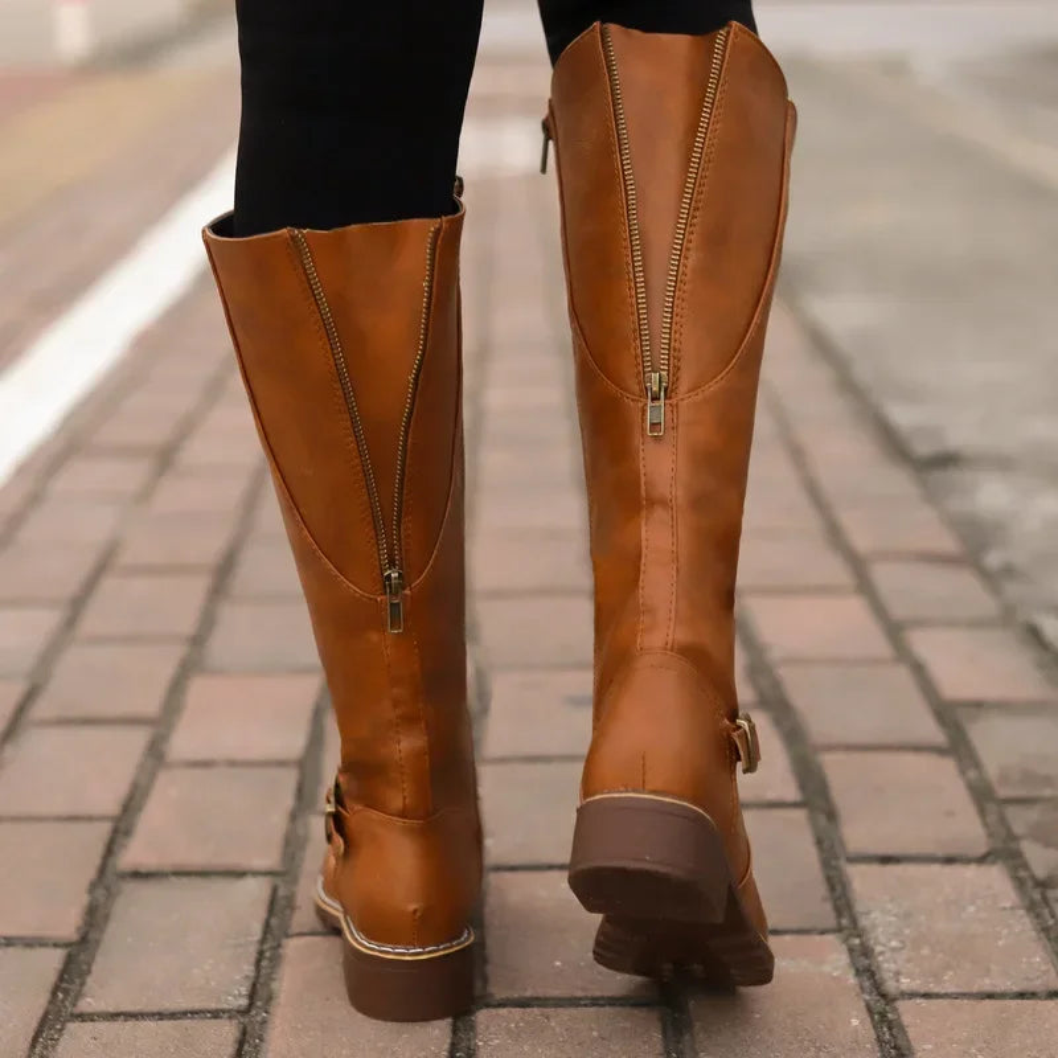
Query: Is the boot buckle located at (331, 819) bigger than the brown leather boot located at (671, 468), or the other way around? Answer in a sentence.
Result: Size-wise, of the boot buckle located at (331, 819) and the brown leather boot located at (671, 468), the bigger one is the brown leather boot.
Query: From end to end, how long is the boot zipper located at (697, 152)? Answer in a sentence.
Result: Based on the photo, the length of the boot zipper located at (697, 152) is estimated at 17.9 cm.
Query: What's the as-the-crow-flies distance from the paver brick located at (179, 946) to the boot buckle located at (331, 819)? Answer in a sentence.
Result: A string stretched from the paver brick located at (179, 946) to the boot buckle located at (331, 819) would measure 12.9 cm.
